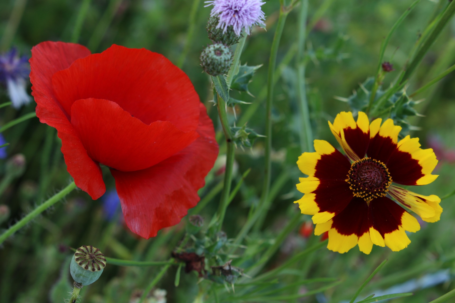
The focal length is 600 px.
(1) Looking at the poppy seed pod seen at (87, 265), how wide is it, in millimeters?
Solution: I'd estimate 13 millimeters.
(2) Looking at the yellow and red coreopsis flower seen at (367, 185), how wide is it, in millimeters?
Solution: I'd estimate 52 millimeters.
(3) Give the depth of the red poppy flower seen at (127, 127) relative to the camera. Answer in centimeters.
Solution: It's 20.3 centimeters away.
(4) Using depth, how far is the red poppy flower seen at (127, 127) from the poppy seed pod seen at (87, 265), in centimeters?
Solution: ~4.7 centimeters
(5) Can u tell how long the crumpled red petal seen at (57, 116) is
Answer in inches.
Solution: Around 2.2 inches long.
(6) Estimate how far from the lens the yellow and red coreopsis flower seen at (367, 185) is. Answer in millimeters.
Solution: I'd say 216 millimeters.
